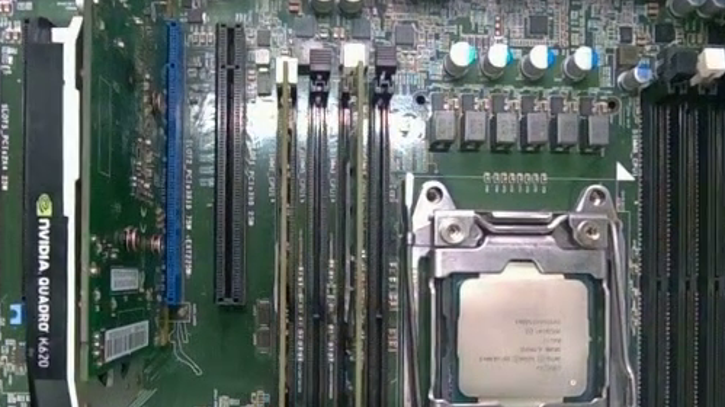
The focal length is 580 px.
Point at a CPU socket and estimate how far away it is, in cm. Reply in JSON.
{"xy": [519, 377], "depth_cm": 18.7}
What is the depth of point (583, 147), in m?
0.194
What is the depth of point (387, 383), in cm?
19.1
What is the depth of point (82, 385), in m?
0.124
